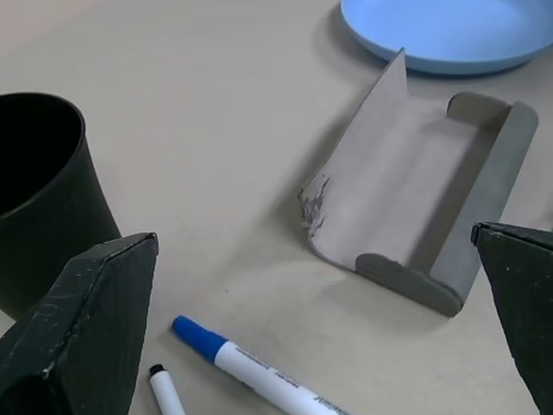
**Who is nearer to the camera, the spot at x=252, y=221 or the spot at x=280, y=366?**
the spot at x=280, y=366

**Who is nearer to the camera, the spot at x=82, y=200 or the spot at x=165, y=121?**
the spot at x=82, y=200

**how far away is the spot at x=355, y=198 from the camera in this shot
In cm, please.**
~27.3 cm

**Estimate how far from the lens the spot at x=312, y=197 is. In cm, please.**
~24.0 cm

